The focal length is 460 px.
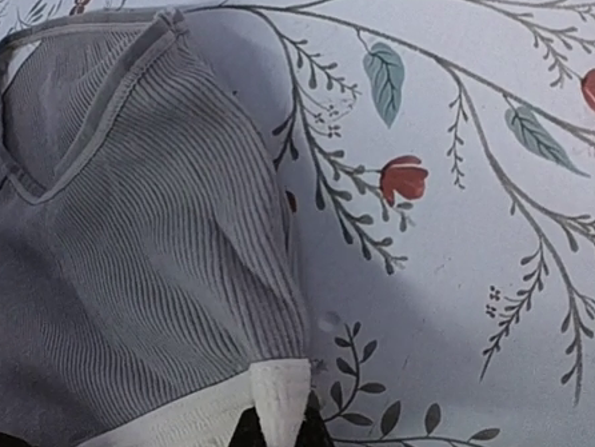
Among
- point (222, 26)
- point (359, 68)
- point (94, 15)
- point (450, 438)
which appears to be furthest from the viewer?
point (94, 15)

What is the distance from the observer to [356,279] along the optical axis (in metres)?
0.106

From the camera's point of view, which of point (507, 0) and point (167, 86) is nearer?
point (507, 0)

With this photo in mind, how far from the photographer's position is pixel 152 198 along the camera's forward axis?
12.9 cm

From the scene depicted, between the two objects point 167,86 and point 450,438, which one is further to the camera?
point 167,86

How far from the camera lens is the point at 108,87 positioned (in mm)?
141

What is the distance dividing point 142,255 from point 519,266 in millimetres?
102

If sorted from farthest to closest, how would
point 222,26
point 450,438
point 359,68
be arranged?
point 222,26 → point 359,68 → point 450,438

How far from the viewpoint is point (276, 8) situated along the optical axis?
0.128 m

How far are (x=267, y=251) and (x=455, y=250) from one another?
0.145ft

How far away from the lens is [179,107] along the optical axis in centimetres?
12.5

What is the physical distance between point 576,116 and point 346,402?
8.5 cm

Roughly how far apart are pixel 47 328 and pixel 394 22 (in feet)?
0.506

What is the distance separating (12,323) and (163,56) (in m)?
0.121

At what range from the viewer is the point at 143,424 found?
12.2 centimetres

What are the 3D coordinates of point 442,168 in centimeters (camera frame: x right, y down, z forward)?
(3.3, -1.2, 10.1)

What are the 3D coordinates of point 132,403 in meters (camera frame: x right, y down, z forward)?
(-0.049, 0.056, 0.125)

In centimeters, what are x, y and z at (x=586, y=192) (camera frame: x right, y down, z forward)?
(6.3, -0.6, 8.6)

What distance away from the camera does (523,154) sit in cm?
9.3

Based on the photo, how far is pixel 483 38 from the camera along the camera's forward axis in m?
0.100

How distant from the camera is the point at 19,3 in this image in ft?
0.704

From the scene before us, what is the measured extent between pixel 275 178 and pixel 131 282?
0.180ft

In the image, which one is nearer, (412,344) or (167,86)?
(412,344)
